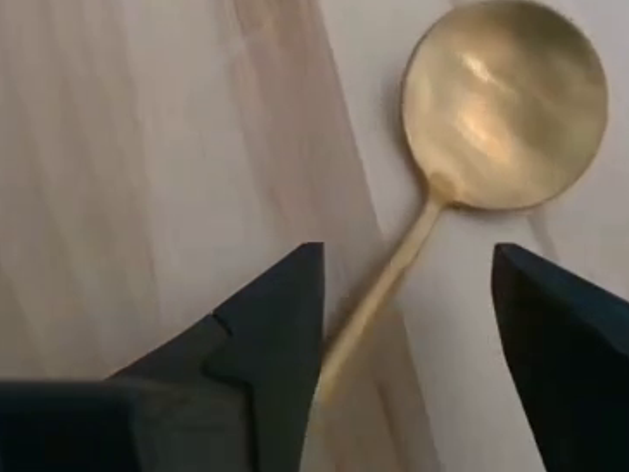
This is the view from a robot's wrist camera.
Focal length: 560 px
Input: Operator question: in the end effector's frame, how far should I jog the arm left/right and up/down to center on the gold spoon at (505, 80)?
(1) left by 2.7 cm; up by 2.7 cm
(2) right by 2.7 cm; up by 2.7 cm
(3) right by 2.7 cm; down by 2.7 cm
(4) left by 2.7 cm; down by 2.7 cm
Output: (2) right by 2.7 cm; up by 2.7 cm
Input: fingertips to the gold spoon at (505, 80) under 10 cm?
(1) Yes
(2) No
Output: (1) Yes
